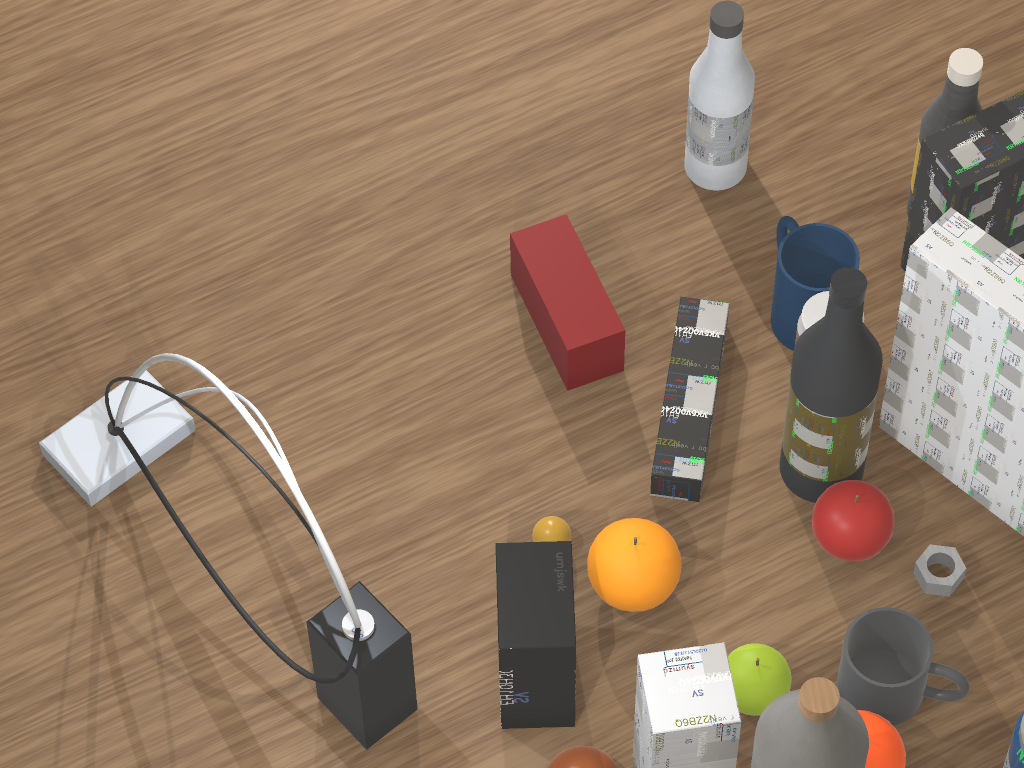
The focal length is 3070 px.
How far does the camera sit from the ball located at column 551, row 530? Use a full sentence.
From the viewpoint of this photo, the ball located at column 551, row 530 is 9 feet away.
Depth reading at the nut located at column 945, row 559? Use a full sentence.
The camera sees the nut located at column 945, row 559 at a depth of 9 feet.
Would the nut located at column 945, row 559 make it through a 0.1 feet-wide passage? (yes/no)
no
